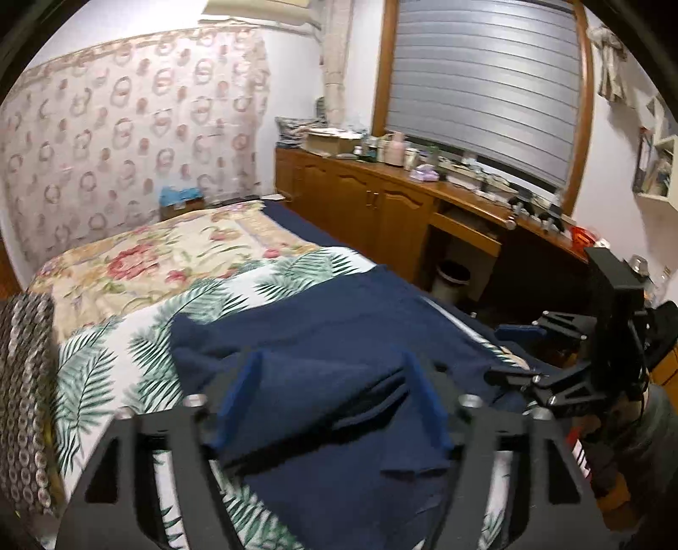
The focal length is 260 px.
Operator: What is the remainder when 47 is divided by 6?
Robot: The remainder is 5, because 6 times 7 is 42 and 47 minus 42 is 5.
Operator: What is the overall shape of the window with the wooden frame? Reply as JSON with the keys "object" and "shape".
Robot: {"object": "window", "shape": "rectangular"}
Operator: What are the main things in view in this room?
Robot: There is a bed with a leaf-print sheet and dark blue cloth on it, a long wooden cabinet, a window with closed blinds, a patterned curtain and robotic grippers.
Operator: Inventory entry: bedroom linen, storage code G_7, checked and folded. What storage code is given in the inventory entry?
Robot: Storage code G_7
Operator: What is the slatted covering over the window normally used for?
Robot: It is normally used to block light and give privacy.
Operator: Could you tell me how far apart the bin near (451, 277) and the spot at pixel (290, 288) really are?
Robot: 135.8 centimeters
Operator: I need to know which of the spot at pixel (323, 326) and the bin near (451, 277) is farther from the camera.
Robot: The bin near (451, 277) is farther.
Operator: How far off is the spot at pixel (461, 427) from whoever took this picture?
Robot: Its depth is about 6.5 centimeters.
